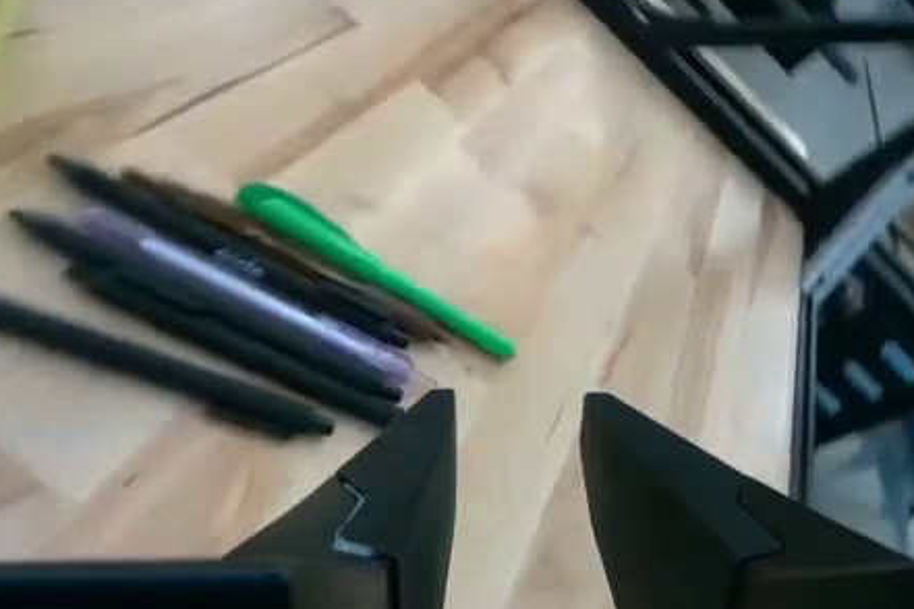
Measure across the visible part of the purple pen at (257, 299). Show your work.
Real size ≈ 13.1 cm
Edge pixels: (83, 210), (408, 376)
Size in pixels = √((408 - 83)² + (376 - 210)²) = 365 px
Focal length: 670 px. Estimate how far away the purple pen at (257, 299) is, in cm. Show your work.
Distance from the camera = focal length · real size / size in pixels = 670 · 13.1 / 365 = 24.0 cm
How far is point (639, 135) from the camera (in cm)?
52.3
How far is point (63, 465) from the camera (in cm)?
19.0
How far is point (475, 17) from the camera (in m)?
0.466
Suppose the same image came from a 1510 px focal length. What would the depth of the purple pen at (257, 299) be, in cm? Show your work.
Distance from the camera = focal length · real size / size in pixels = 1510 · 13.1 / 365 = 54.2 cm
